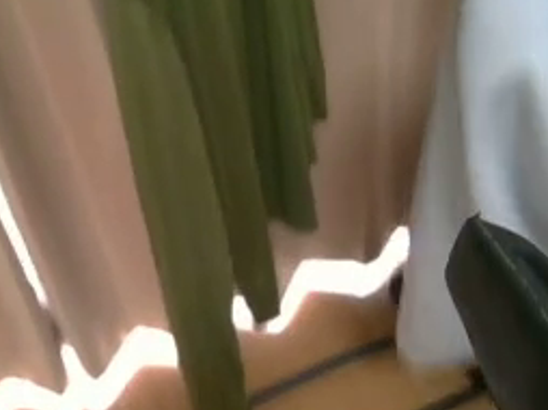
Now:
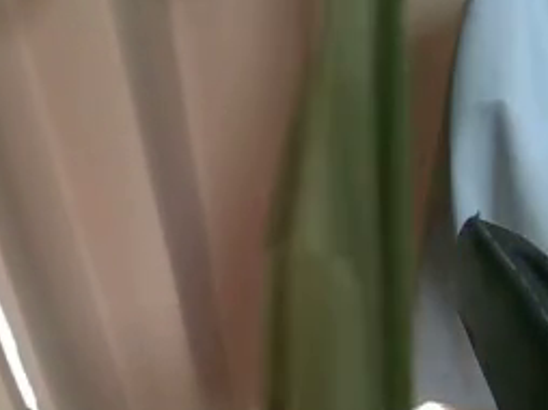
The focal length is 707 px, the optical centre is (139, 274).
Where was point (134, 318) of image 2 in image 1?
[104, 172]
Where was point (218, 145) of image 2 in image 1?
hidden
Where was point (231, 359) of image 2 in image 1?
hidden
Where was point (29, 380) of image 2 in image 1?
[16, 226]
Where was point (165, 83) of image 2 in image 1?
out of view
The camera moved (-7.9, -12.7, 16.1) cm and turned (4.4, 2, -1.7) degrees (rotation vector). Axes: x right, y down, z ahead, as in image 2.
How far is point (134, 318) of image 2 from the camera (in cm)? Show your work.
In image 1: (104, 172)
Lens distortion: small
Without the rotation = (104, 172) rotated by (-4.4, -2, 1.7) degrees = (82, 225)
Shift in y = 225 - 318 = -93 px
Pixels from centre = 225 - 274 = -49 px
Depth = (focal length * move down - pixels from centre * move ahead) / shift = (707 * (-12.7) - (-49) * 16.1) / (-93) = (-8978.9 - (-788.9)) / (-93) = -8190 / (-93) = 88.1 cm
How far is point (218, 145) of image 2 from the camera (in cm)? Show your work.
In image 1: hidden, so can't triangulate
Depth ~ 76.9 cm
